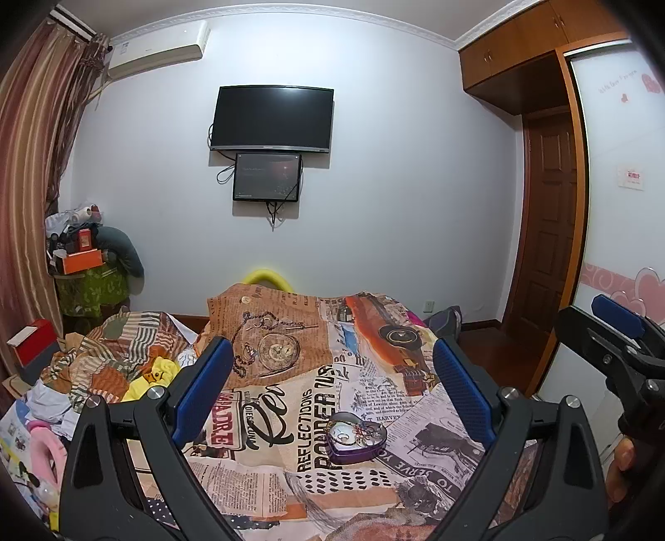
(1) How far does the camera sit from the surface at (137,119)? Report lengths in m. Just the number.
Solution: 1.157
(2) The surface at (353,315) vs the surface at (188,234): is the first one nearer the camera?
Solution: yes
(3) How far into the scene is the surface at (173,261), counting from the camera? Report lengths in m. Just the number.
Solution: 1.454
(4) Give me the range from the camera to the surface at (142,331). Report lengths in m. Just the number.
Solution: 0.852
